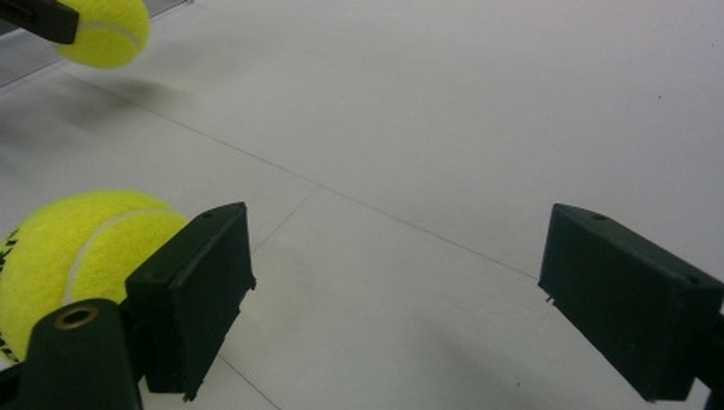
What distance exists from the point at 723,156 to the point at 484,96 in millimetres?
121

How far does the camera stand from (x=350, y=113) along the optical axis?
0.244 meters

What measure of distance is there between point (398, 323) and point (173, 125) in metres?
0.219

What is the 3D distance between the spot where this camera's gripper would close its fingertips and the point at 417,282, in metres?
0.052

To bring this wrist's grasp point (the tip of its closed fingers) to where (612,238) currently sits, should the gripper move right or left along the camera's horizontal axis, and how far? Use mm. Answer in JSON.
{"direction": "right", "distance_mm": 42}

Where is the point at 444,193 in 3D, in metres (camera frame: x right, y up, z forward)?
(0.042, 0.005, 0.186)

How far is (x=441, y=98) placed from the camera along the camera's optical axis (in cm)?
24.1

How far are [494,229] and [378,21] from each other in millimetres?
251

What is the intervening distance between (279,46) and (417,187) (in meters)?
0.217

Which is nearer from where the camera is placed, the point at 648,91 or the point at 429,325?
the point at 429,325

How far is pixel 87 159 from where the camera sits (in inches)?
9.93

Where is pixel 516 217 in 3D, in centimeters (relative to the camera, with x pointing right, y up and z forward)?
(7.1, -0.6, 17.0)

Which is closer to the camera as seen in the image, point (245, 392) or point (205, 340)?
point (205, 340)

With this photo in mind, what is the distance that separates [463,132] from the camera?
215mm

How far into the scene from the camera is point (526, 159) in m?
0.194

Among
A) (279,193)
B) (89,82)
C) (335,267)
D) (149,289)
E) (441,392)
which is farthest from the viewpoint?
(89,82)

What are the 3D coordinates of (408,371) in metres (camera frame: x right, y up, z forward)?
(0.017, -0.059, 0.132)

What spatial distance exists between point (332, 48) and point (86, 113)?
0.678 ft

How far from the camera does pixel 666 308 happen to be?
0.203ft

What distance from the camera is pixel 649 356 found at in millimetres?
66

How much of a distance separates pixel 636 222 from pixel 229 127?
23.7 cm

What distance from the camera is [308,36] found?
1.104 ft

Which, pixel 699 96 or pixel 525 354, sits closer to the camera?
pixel 525 354

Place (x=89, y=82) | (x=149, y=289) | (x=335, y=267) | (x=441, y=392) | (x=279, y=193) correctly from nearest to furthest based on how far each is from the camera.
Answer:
1. (x=149, y=289)
2. (x=441, y=392)
3. (x=335, y=267)
4. (x=279, y=193)
5. (x=89, y=82)

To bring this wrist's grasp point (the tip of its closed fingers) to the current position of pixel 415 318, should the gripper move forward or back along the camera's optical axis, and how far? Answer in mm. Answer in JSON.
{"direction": "forward", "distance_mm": 32}

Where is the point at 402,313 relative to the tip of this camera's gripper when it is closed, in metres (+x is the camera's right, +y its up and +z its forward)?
(0.007, -0.037, 0.034)

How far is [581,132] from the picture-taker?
0.202 meters
